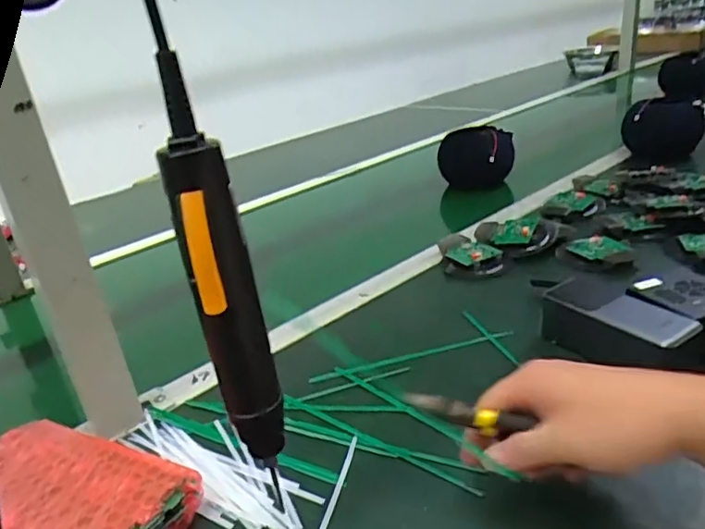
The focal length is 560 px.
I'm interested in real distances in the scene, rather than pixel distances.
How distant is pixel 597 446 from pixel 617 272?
37.6cm

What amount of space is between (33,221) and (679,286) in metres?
0.561

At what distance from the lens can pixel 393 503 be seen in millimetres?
399

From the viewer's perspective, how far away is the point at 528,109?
162.3 centimetres

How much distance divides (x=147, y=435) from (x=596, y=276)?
507mm

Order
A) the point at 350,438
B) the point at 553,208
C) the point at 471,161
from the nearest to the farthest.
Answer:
the point at 350,438
the point at 553,208
the point at 471,161

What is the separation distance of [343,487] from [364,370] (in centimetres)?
14.6

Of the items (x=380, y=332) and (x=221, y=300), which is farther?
(x=380, y=332)

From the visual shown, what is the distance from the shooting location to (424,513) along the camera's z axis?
39.3cm

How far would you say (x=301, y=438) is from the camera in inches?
18.46

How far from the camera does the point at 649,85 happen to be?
2.202 meters

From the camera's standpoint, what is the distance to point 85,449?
1.442ft

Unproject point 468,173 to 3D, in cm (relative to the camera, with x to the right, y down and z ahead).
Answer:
(20.4, -16.0, 98.9)

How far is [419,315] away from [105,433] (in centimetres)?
34.7

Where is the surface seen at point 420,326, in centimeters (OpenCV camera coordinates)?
(7.8, 7.1, 64.8)

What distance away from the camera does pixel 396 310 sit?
65.9 centimetres

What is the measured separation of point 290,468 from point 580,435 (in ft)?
0.723

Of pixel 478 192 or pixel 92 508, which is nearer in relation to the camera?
pixel 92 508

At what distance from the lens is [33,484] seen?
41.4 centimetres

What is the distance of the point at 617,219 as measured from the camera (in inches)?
30.36

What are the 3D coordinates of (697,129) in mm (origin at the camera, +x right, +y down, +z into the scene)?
(647, -253, 1055)

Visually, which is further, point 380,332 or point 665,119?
point 665,119

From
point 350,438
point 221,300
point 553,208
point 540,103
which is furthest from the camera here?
point 540,103
